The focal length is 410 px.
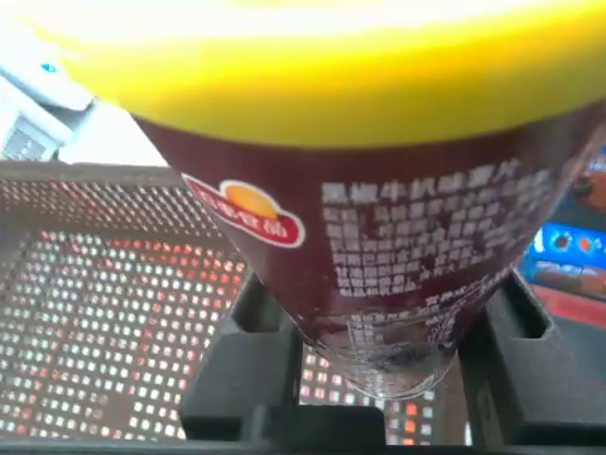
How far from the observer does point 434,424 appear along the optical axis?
0.27 metres

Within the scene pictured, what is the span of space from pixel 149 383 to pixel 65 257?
0.16 meters

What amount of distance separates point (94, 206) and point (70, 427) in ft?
0.58

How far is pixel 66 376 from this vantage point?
35.6 cm

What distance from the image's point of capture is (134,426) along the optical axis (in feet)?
1.06

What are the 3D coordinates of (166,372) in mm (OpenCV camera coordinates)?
(-107, 114, 334)

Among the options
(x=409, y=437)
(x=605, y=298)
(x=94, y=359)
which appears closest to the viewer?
(x=409, y=437)

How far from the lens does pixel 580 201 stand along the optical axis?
552 mm

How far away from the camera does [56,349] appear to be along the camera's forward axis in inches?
14.42

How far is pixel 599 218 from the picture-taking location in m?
0.54

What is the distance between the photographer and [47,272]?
40.2 cm

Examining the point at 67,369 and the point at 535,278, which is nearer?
the point at 67,369

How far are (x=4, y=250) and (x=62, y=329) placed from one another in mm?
114

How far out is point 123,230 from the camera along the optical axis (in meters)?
0.39

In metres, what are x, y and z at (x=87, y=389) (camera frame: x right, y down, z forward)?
(-0.171, 0.130, 0.344)

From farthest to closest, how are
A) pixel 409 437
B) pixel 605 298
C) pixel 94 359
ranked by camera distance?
pixel 605 298 > pixel 94 359 > pixel 409 437

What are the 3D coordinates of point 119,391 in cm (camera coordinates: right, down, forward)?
(-14.4, 12.9, 33.6)

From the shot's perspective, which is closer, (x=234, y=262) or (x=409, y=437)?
(x=409, y=437)

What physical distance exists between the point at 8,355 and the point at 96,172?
18.4 centimetres

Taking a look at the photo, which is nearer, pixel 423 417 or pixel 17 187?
pixel 423 417

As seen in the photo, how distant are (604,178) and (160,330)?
0.56 m

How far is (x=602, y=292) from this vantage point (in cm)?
48.9

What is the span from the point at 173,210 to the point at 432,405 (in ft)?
0.81
